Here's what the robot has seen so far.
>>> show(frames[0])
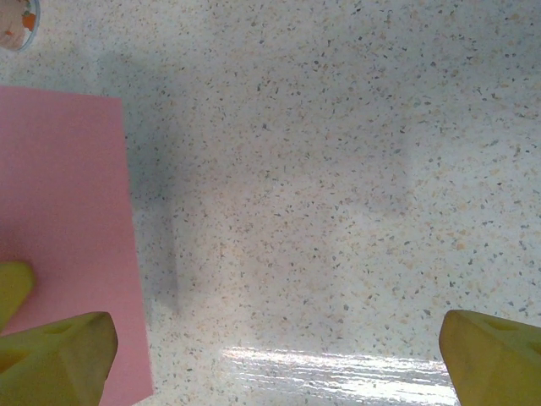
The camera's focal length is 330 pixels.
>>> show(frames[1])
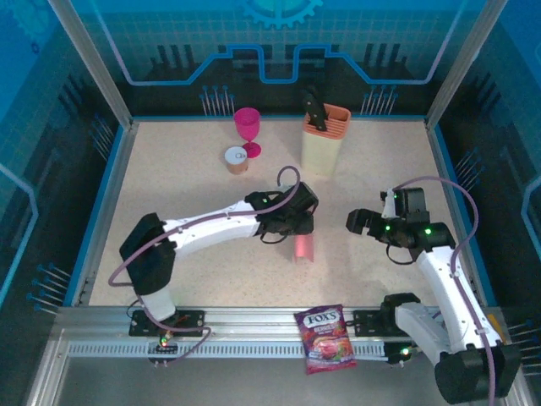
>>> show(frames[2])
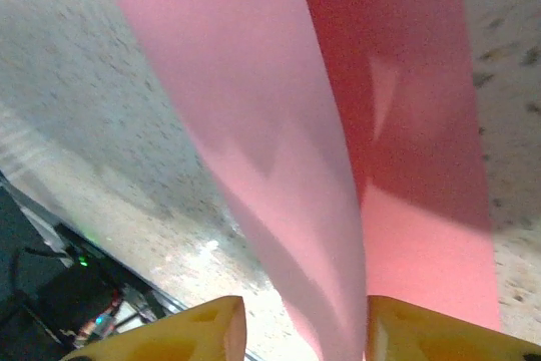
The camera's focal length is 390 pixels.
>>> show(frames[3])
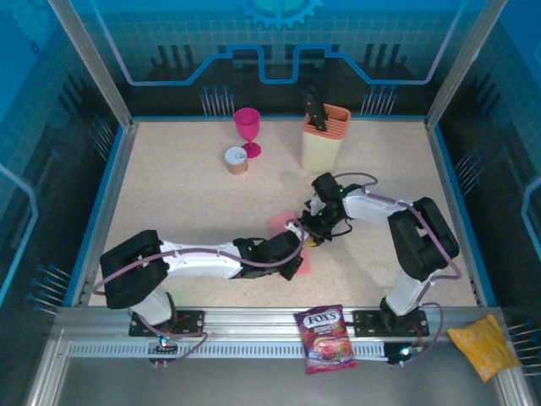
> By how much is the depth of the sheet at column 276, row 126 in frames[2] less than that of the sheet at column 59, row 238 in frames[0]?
3.8 cm
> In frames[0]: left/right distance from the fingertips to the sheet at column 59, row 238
Left by 10.3 cm
